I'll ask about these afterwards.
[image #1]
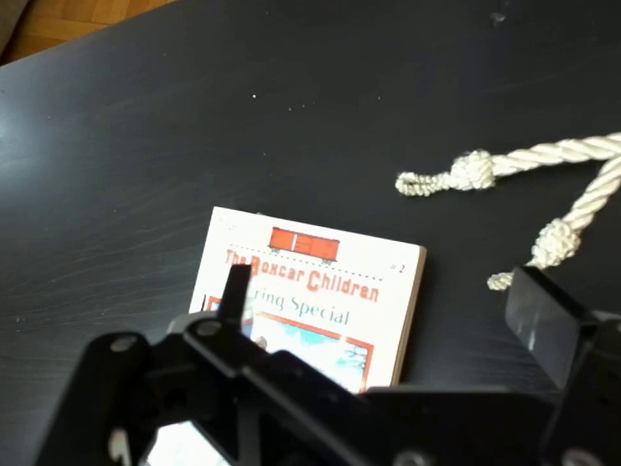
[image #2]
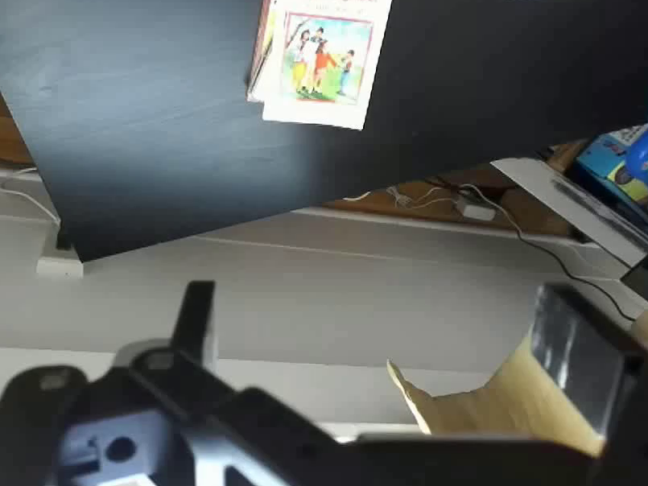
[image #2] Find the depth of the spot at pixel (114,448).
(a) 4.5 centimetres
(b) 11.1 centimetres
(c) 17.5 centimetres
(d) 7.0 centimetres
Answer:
b
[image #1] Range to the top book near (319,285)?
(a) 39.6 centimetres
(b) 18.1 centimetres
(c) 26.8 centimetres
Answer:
c
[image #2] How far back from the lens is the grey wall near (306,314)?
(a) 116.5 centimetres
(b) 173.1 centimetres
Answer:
a
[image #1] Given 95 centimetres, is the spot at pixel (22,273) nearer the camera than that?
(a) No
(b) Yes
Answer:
b
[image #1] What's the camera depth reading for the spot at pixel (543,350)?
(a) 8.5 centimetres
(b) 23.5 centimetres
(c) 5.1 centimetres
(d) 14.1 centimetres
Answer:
d
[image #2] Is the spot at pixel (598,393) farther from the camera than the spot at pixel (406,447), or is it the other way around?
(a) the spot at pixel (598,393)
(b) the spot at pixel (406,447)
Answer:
a
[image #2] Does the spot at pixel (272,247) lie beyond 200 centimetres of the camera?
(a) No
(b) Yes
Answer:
a
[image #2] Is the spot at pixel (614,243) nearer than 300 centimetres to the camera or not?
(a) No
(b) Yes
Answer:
b
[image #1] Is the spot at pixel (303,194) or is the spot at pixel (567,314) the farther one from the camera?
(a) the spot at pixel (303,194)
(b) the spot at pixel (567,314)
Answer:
a
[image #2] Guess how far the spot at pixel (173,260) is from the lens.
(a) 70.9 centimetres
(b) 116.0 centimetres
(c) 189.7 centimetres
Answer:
b
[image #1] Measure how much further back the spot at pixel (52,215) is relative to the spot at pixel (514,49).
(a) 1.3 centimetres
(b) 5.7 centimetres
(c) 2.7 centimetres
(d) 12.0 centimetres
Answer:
d
